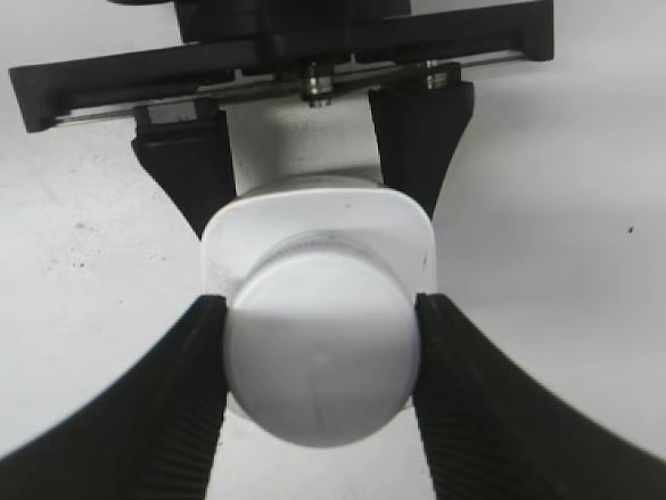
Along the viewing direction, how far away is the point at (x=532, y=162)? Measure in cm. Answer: Roughly 22.3 cm from the viewpoint.
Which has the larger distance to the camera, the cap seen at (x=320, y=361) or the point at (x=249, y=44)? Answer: The point at (x=249, y=44) is more distant.
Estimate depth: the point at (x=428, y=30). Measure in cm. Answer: It's 14.8 cm away.
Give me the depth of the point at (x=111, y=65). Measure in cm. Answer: The depth is 14.4 cm.
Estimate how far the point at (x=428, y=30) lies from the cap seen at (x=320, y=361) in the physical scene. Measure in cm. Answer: I'd say 9.7 cm.
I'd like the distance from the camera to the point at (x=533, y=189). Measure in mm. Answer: It's about 225 mm away.
